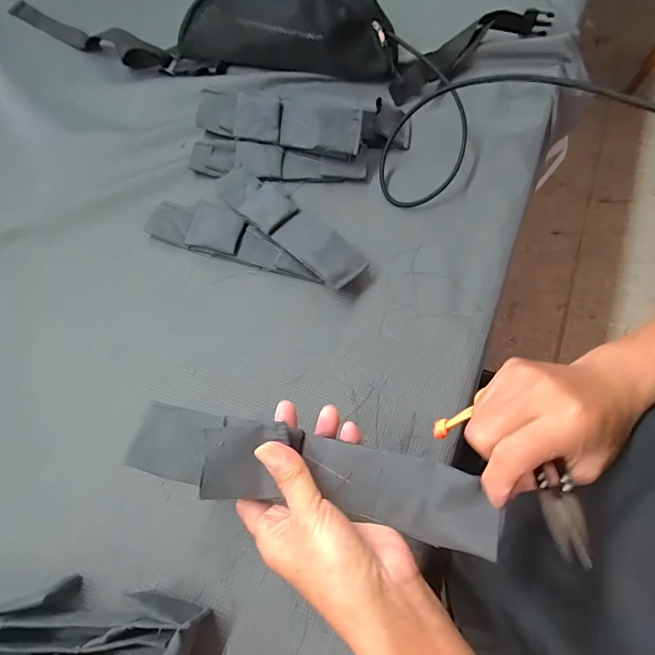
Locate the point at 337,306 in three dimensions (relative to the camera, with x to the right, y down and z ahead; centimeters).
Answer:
(1.1, -2.0, 41.8)

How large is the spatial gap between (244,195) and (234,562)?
0.356 metres

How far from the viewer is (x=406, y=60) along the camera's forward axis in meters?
0.563

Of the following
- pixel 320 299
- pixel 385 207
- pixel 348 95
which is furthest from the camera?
pixel 348 95

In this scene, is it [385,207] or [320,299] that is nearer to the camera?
[320,299]

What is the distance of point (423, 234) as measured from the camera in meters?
0.445

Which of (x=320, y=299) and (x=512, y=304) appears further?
(x=512, y=304)

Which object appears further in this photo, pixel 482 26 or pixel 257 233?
pixel 482 26

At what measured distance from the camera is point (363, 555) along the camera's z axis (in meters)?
0.210

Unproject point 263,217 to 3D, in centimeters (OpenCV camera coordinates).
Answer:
(-6.6, -11.5, 45.3)

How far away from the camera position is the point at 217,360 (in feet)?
1.379

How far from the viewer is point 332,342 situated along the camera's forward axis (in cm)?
40.6

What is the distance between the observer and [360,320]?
1.344 feet

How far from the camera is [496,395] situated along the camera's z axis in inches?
9.06

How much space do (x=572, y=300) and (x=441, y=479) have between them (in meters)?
1.329

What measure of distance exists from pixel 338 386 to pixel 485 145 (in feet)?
1.118

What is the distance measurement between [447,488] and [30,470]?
353 mm

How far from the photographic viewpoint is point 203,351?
1.390 feet

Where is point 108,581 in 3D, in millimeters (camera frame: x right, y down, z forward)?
(-167, 195, 333)

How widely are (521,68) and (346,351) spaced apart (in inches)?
18.98

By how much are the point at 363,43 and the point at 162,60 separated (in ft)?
0.928

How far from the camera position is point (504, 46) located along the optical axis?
0.563 m

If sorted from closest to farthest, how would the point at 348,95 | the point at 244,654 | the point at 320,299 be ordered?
the point at 244,654 → the point at 320,299 → the point at 348,95
